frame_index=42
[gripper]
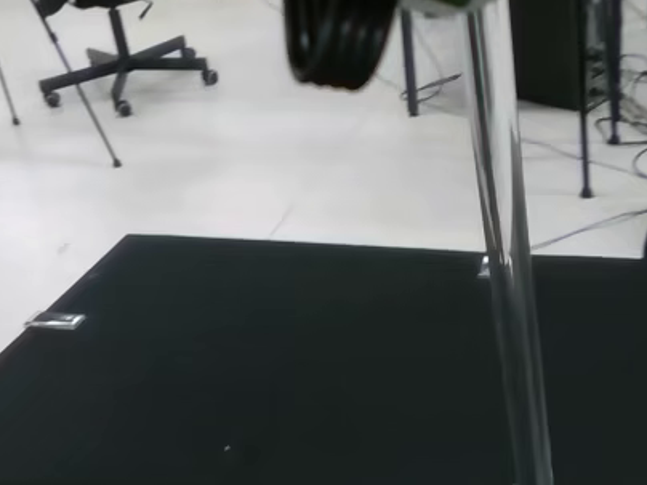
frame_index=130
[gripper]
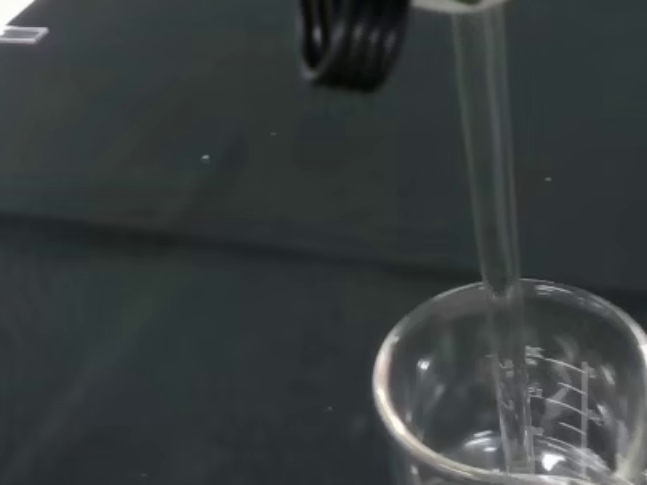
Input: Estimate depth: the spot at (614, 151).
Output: Roughly 464 mm from the viewpoint.
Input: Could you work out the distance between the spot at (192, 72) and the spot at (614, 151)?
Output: I get 255 mm.
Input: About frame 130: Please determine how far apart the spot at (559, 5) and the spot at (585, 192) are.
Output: Best guess: 184 mm.
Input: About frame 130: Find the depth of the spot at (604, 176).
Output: Somewhere near 450 mm.
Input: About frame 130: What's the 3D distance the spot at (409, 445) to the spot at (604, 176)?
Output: I get 260 mm.
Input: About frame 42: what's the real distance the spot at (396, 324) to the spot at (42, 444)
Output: I get 261 mm.
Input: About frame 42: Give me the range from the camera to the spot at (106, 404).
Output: It's roughly 670 mm from the lens.
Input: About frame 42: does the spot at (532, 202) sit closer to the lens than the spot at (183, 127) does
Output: yep
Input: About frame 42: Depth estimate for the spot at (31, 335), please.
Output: Somewhere near 764 mm.
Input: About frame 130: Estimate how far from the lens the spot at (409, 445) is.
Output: Its depth is about 226 mm.
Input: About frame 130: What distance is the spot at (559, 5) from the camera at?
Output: Approximately 583 mm.
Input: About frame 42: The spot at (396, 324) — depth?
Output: Estimated at 719 mm.
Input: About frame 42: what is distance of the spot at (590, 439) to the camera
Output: It's about 584 mm away.
